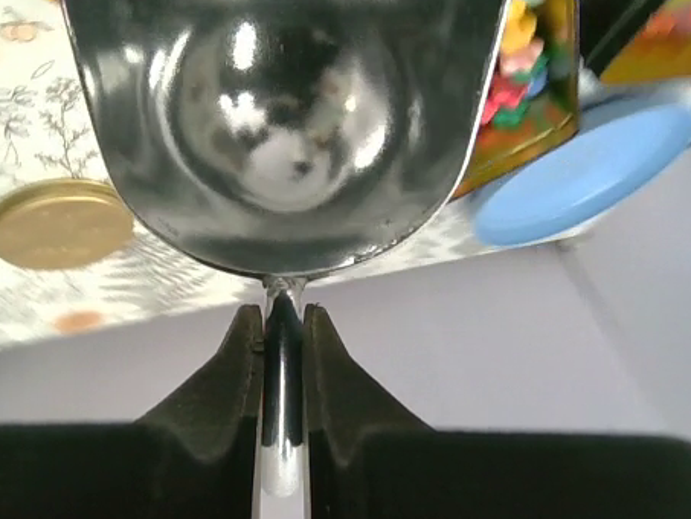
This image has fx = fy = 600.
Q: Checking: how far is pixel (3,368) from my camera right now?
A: The camera sees pixel (3,368) at a depth of 511 mm.
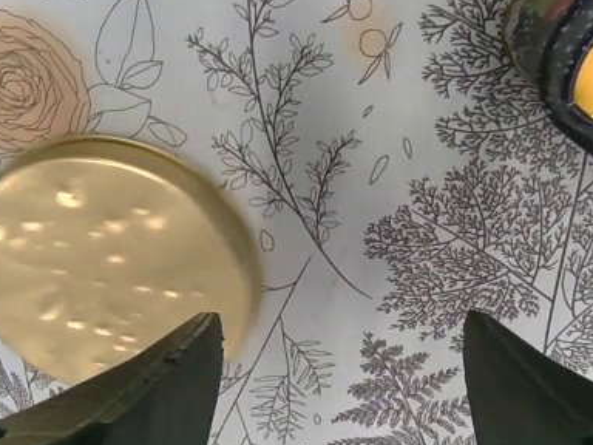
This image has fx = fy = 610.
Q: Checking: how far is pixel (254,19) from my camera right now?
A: The camera sees pixel (254,19) at a depth of 148 mm.
